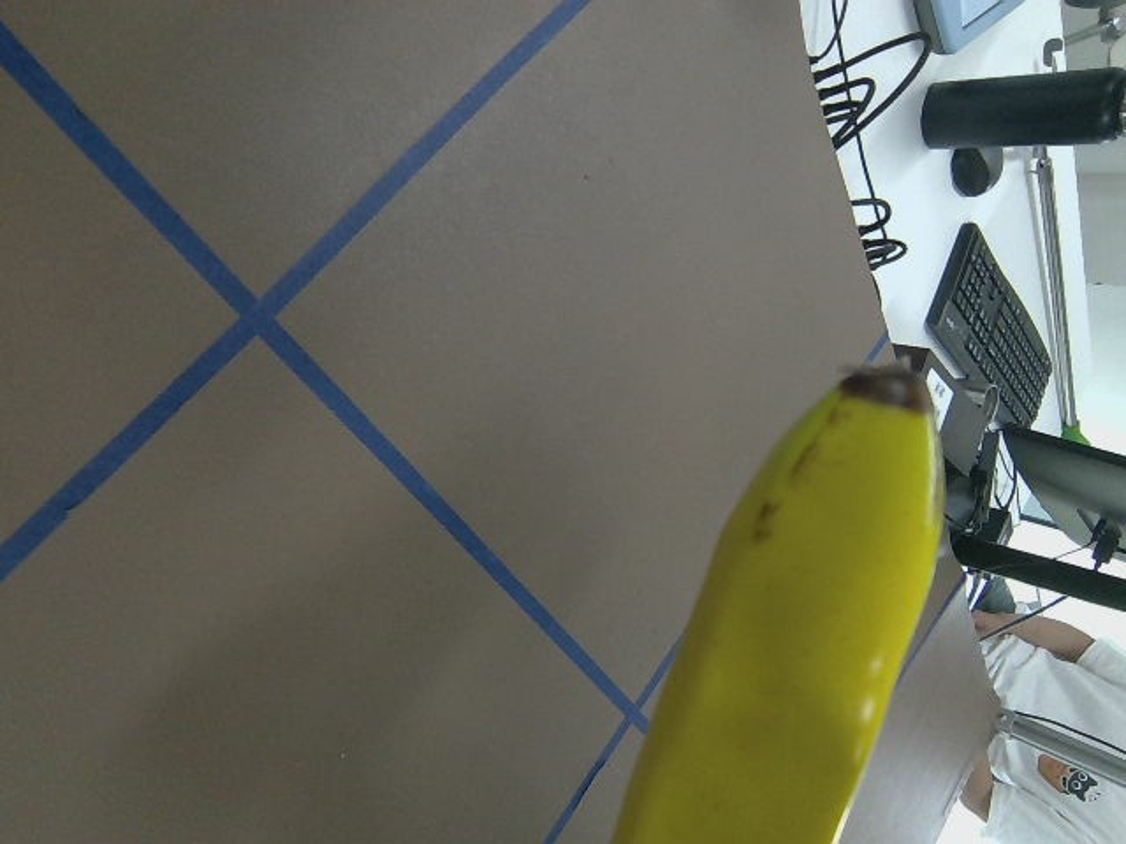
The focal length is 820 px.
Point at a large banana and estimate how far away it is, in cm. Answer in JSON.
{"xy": [771, 707], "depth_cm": 13.2}
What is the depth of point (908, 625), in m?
0.135
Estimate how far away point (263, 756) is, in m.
0.389
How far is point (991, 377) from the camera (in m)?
1.133
